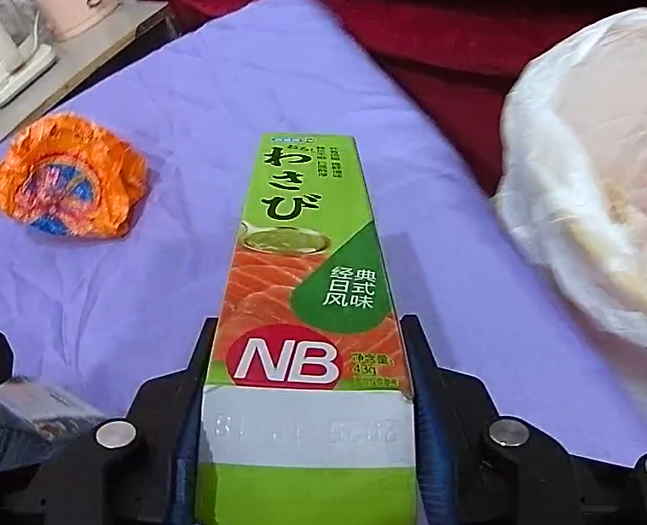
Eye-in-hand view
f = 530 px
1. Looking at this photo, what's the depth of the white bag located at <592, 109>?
~29.7 cm
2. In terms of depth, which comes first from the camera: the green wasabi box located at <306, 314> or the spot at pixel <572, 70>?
the green wasabi box located at <306, 314>
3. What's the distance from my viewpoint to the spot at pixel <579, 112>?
~28.7 cm
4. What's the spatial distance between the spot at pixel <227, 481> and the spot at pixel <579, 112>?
~29.4 cm
